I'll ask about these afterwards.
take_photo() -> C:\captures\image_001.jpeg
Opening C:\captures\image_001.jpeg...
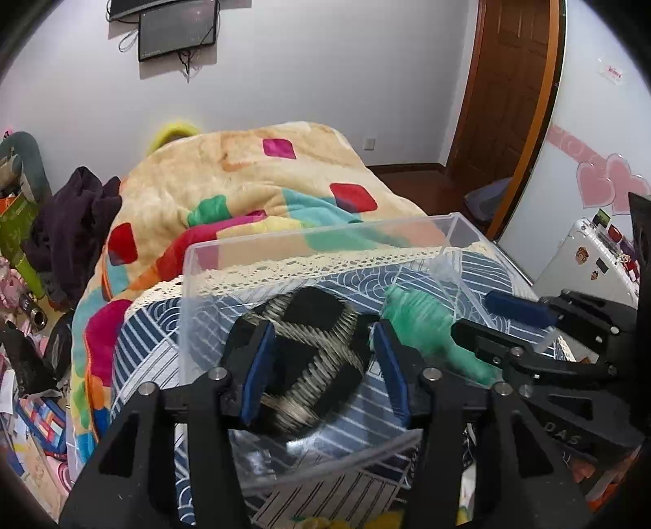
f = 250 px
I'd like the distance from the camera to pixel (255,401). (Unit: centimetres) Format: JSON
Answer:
{"answer_cm": 7.8}
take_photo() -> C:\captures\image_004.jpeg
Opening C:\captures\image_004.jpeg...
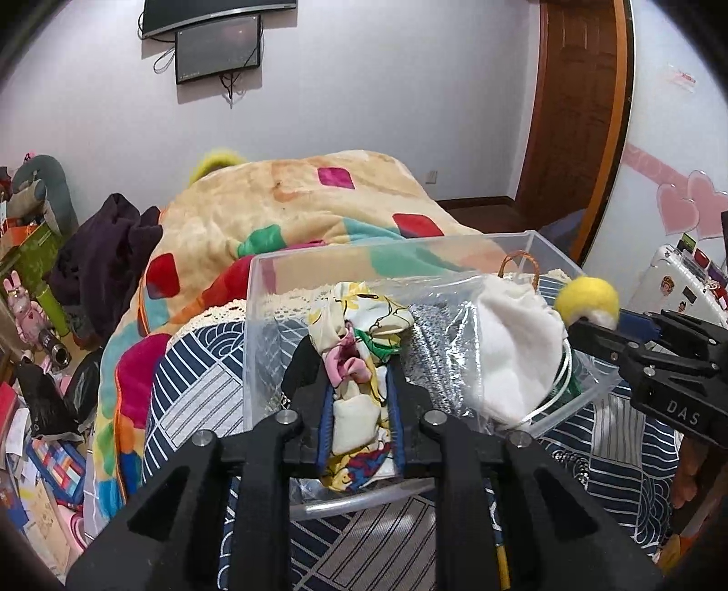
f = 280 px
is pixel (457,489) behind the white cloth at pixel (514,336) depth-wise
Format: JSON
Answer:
{"answer": false}
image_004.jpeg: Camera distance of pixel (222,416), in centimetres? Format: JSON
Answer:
{"answer_cm": 16.0}
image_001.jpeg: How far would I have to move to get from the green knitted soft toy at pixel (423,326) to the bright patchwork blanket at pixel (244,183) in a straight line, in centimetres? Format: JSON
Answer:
{"answer_cm": 45.0}
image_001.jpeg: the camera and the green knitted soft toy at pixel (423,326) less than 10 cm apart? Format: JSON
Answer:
{"answer": false}
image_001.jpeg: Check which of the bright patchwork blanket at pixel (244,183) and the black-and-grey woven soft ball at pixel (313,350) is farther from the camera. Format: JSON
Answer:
{"answer": "bright patchwork blanket"}
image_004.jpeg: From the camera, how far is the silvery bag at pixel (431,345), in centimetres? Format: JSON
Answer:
{"answer_cm": 12.6}
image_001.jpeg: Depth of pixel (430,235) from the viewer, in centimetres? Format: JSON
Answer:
{"answer_cm": 24.3}
